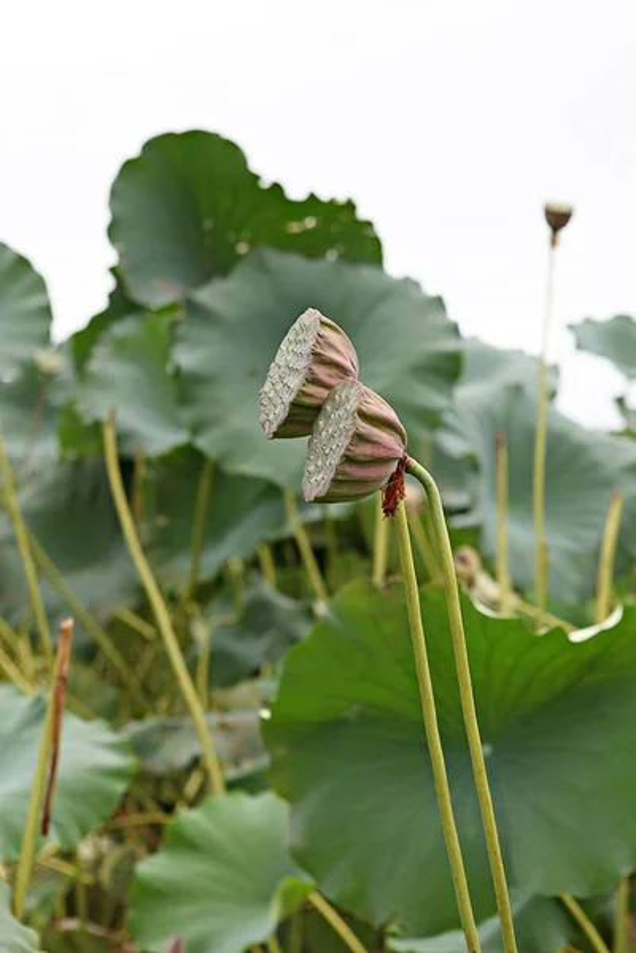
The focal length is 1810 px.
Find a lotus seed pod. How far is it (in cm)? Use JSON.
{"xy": [306, 375], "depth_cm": 117.4}
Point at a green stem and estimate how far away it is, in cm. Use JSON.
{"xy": [469, 701], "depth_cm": 128.1}
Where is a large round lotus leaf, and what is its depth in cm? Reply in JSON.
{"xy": [258, 331], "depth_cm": 314.6}
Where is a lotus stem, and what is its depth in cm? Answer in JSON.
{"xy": [434, 734], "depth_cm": 129.2}
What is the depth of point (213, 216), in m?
3.552
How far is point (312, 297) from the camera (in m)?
3.158
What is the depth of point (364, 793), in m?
1.893
